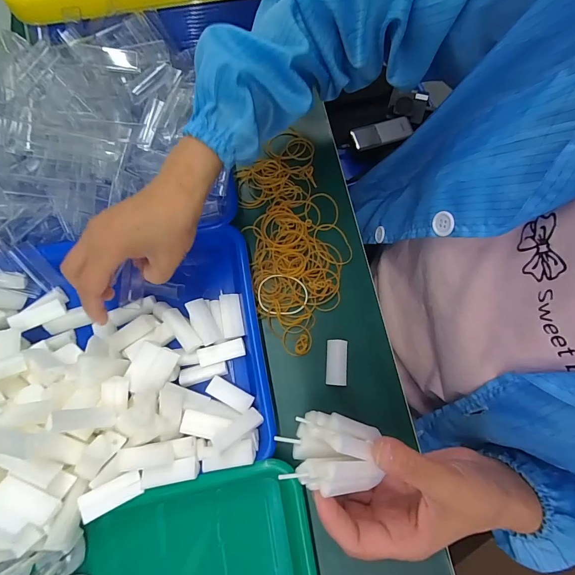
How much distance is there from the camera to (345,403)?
1.159 feet

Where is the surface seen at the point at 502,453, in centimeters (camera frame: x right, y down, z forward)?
(18.6, 14.3, 28.4)

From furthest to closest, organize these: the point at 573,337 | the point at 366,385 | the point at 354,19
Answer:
the point at 366,385
the point at 354,19
the point at 573,337

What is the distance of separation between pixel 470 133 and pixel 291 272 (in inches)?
8.20

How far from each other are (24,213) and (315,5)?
329 mm

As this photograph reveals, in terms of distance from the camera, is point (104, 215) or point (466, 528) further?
point (104, 215)

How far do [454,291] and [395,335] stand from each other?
0.141m

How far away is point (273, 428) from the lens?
318 mm

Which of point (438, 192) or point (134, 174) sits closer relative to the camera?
point (438, 192)

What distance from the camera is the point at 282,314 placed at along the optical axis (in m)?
0.361

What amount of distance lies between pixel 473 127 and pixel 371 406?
0.897 feet

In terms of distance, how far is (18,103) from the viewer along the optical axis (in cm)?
31.2

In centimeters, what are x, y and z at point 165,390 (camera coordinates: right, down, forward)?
(-11.0, 9.2, 31.1)

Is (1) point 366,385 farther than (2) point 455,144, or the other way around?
(1) point 366,385

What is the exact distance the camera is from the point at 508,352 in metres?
0.242

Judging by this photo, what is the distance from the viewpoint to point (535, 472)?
0.269 metres

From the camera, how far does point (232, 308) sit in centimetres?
35.2

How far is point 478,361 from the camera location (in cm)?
26.4

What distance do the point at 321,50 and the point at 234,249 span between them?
20.2cm

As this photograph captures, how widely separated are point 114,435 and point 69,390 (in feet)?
0.183

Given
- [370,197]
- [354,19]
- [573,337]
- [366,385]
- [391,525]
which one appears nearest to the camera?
[573,337]

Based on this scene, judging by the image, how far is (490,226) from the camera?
23.0cm

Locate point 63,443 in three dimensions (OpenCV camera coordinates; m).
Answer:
(-0.183, 0.127, 0.288)
